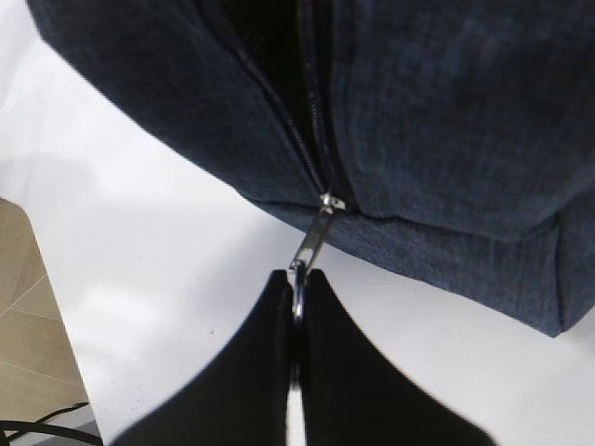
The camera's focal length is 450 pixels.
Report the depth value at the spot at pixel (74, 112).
Its depth is about 34.2 centimeters.
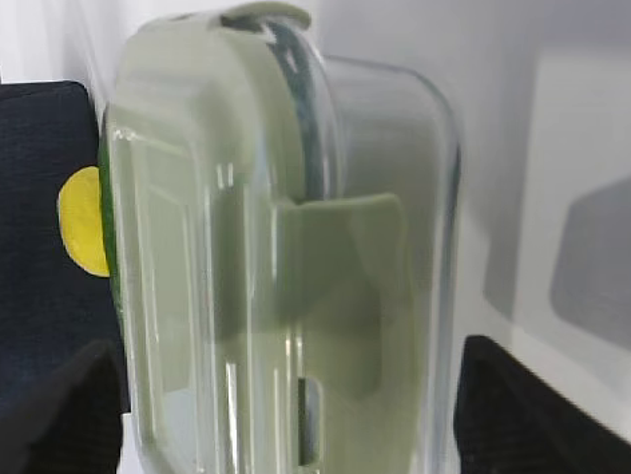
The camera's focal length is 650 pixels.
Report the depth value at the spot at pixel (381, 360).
Its depth is about 12.3 centimeters.
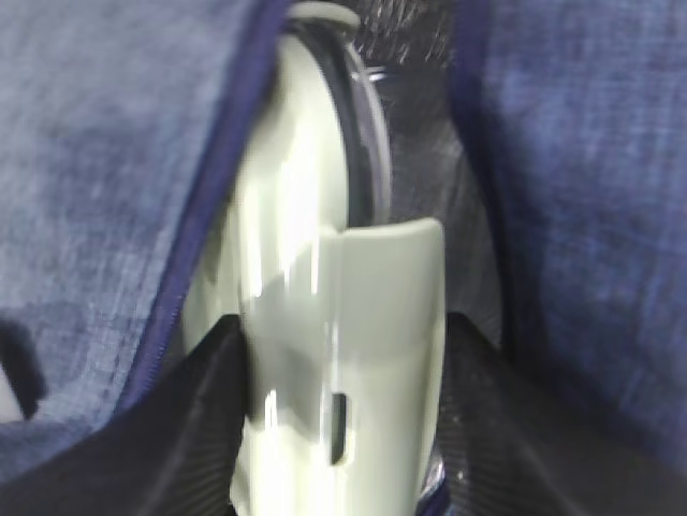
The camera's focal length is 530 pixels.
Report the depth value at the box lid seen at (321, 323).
Its depth is about 9.0 centimeters.
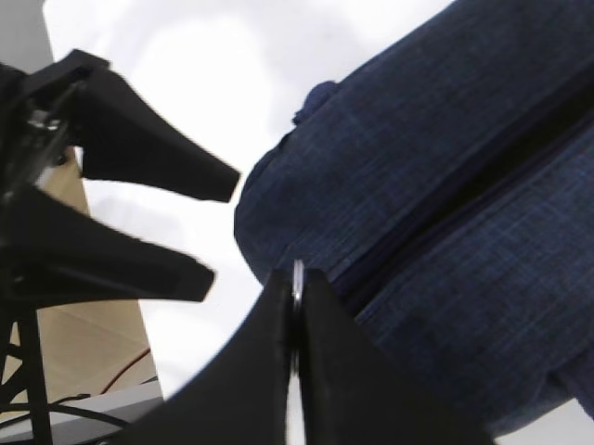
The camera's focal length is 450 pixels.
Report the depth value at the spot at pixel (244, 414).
Its depth is about 6.1 centimeters.
